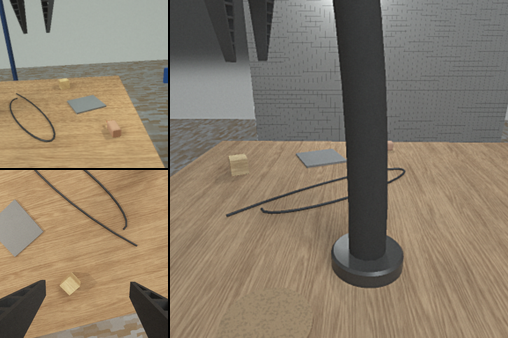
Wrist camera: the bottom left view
Which is closest to the camera between the tile at (14, 228) and the point at (99, 328)?
The tile at (14, 228).
Estimate depth: the point at (77, 214). Measure in millimetres. No need to be exact.
About 362 mm.
What is the depth value of the cube at (70, 283) (millimetres)? No need to be exact.
About 359 mm.
Looking at this photo, what's the depth of the point at (121, 285) (millimetres)? No need to be exact.
About 394 mm.
How far is the point at (73, 190) from where the picture was taken (millimetres)? No need to be exact.
About 352 mm.
Distance of the point at (19, 244) from the lens (millimetres)? No need to be exact.
About 375 mm.
In this picture, how far from the camera is the point at (154, 218) (millimetres)? No need to be exact.
About 359 mm.
How far into the scene is the point at (24, 171), counting from the camera (millimetres)? No need to be exact.
About 347 mm.
